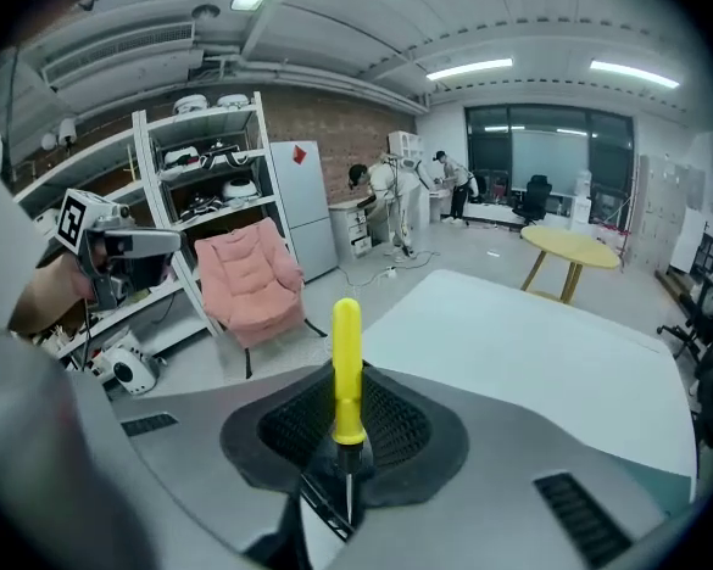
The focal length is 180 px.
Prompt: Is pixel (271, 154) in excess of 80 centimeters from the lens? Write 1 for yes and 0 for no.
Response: 1

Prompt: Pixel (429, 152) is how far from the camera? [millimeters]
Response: about 3736 millimeters

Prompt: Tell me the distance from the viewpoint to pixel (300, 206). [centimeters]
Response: about 176.3 centimeters

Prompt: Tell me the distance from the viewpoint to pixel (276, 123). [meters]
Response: about 1.787 meters

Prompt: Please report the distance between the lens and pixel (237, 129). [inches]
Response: about 55.9 inches

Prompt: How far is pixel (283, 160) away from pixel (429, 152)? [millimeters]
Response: about 3915 millimeters

